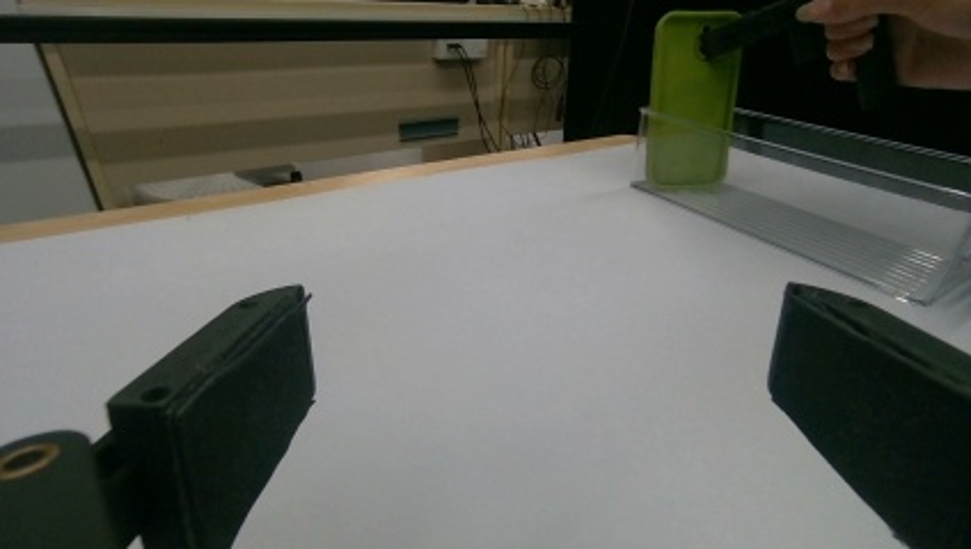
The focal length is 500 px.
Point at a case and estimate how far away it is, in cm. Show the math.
Location: (690, 104)
Opposite edges: (651, 96), (733, 103)
Size in the image = sqrt((733 - 651)**2 + (103 - 96)**2) = 82 px
Physical size ~ 7.7 cm
Distance = focal length * physical size / size in the image = 500 * 7.7 / 82 = 47.0 cm
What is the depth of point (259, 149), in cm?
135.6
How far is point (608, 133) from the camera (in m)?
1.499
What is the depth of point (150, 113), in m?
1.186
